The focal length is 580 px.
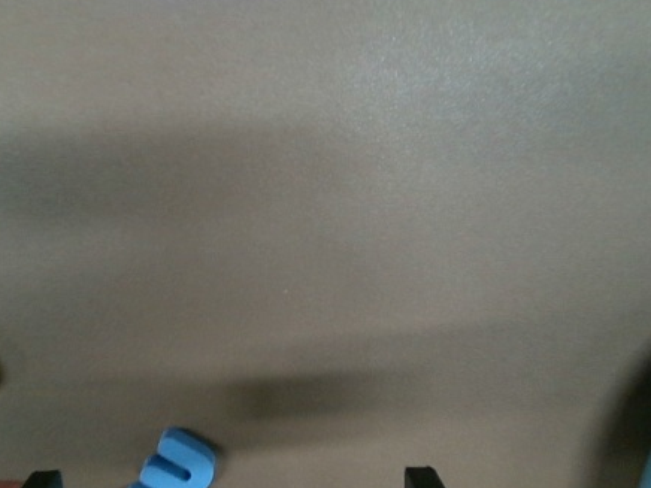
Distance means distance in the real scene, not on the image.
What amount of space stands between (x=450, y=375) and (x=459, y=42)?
11.5cm

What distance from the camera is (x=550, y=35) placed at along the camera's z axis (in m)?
0.20

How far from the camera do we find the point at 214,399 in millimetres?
209

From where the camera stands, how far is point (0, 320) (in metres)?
0.20

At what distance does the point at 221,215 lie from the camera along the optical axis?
0.643ft

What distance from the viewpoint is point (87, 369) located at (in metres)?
0.20

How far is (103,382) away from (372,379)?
99 millimetres

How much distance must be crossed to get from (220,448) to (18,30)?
161 mm

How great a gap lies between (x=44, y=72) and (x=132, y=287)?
0.08 meters

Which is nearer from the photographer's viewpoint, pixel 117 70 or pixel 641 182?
pixel 117 70

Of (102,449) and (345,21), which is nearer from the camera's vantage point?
(345,21)

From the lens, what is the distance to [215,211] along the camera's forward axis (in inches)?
7.70

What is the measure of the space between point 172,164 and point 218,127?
0.02 m

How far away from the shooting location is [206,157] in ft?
0.63

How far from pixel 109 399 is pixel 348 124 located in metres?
0.13

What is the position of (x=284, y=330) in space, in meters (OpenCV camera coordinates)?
(-0.015, 0.031, 0.206)

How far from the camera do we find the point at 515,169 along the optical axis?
0.20 m

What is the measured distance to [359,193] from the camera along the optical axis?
0.653 ft

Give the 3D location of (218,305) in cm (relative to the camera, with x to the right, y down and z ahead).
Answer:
(-3.8, 2.2, 20.2)

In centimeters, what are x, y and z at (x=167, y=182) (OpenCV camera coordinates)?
(-5.3, -2.1, 19.2)

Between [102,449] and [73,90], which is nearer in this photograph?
[73,90]
